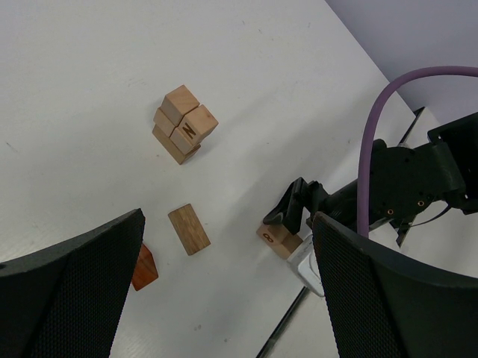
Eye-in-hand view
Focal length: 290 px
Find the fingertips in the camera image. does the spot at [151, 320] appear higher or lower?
lower

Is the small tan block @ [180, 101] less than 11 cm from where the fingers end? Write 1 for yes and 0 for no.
0

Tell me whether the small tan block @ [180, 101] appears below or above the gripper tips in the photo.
above

